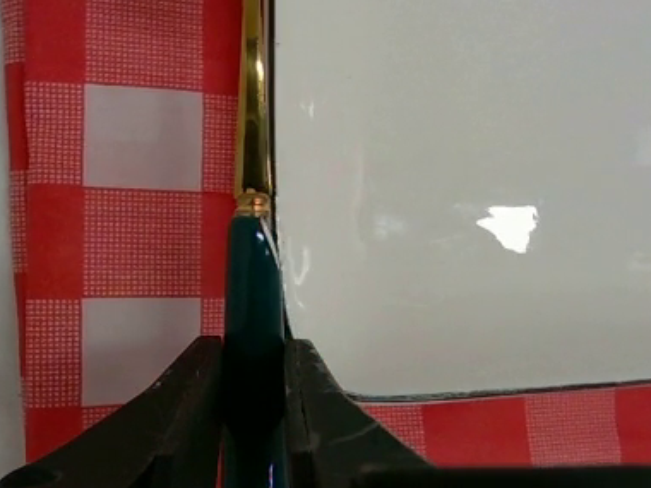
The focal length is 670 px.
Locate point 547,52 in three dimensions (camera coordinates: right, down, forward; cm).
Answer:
(6.5, -5.6, 20.2)

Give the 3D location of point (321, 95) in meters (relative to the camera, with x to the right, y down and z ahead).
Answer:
(-0.001, -0.039, 0.178)

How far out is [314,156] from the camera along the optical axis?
0.176 metres

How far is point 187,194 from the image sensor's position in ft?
0.605

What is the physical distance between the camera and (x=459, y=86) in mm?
194

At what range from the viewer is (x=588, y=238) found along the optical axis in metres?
0.203

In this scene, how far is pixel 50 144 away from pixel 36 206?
0.055 feet

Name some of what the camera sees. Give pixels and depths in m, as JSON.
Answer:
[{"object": "gold spoon", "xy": [254, 271], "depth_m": 0.138}, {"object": "cloth", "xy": [115, 117], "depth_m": 0.179}]

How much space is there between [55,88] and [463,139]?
112 millimetres

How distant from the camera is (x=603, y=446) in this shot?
21.1cm

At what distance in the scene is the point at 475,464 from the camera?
200mm

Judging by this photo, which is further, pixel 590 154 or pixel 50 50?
pixel 590 154

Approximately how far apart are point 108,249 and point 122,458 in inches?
4.17

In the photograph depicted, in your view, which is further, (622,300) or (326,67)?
(622,300)

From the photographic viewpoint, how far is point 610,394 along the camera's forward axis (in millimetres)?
214

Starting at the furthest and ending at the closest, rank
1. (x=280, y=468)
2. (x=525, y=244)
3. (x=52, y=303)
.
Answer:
(x=525, y=244)
(x=52, y=303)
(x=280, y=468)

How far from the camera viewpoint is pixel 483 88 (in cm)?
19.6
